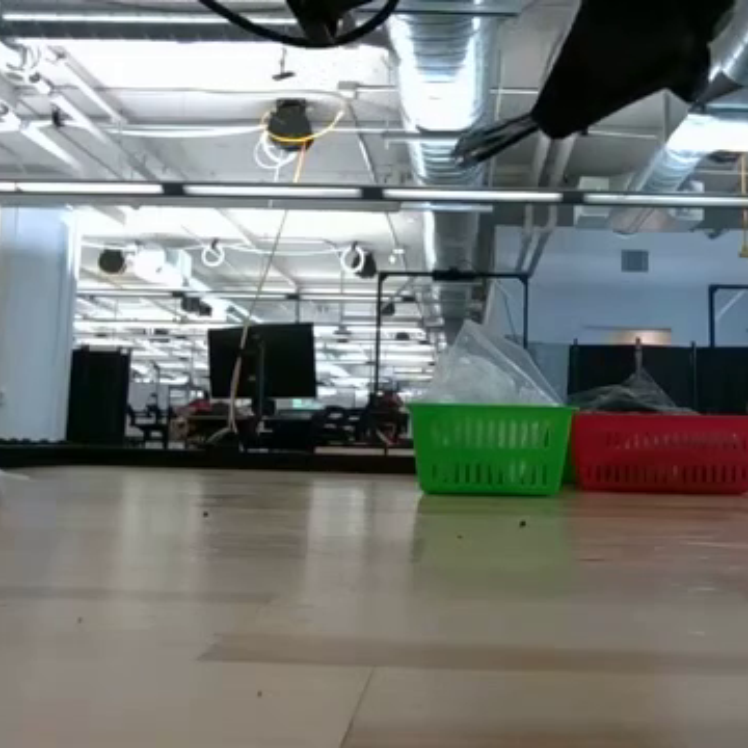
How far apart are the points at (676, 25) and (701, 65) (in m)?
0.084
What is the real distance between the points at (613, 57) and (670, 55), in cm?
4.1
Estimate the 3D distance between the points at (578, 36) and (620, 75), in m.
0.027
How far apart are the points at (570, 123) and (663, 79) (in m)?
0.053
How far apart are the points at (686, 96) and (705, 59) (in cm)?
2.5
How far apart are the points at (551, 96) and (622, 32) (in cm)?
4.1
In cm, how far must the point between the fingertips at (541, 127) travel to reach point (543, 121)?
0.9
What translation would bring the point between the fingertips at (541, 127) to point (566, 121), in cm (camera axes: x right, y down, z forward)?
1.3, -0.3, 0.0
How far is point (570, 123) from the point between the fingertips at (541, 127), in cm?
1.5
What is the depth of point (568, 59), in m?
0.320
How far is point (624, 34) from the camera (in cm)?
31.0
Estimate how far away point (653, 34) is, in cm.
29.9
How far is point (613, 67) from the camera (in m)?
0.311
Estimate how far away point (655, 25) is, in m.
0.298
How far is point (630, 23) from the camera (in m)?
0.309
